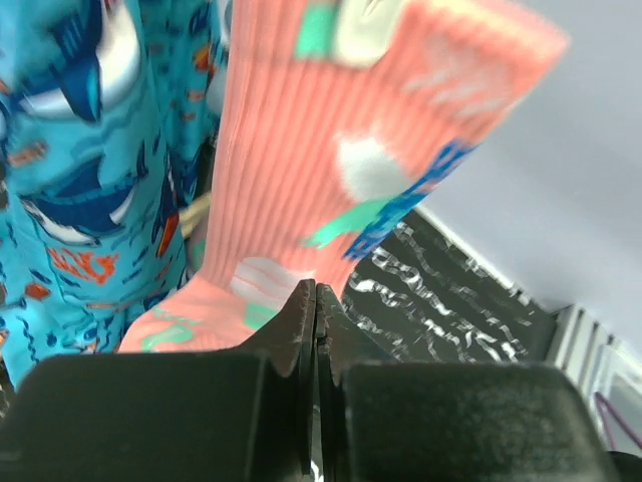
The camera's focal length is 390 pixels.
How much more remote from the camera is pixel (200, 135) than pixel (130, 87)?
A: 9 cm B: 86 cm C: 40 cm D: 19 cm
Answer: D
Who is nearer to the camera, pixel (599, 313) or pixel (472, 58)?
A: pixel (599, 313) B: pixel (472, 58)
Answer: B
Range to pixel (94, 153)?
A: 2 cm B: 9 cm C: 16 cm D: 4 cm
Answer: C
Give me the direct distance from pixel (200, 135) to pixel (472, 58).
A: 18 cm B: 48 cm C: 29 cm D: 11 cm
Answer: C
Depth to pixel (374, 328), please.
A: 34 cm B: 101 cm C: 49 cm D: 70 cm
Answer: C
